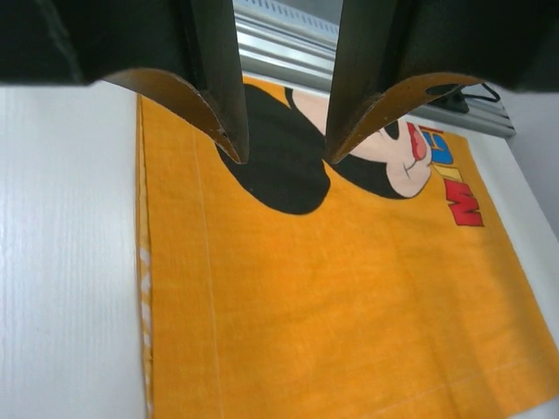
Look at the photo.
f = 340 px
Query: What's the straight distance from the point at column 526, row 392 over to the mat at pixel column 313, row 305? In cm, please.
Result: about 32.3 cm
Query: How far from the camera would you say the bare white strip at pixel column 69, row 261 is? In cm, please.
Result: about 23.2 cm
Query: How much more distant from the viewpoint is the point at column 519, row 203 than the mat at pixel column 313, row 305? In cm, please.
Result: about 33.2 cm
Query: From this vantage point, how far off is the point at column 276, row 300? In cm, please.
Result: about 29.7 cm
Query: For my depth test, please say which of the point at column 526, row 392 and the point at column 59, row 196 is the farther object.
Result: the point at column 526, row 392
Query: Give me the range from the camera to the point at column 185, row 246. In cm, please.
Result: about 27.6 cm
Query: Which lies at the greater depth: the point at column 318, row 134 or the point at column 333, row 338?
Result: the point at column 318, row 134
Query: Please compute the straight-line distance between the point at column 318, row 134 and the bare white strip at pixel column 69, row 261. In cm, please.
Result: about 29.5 cm
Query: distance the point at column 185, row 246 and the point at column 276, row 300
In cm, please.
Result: about 9.1 cm
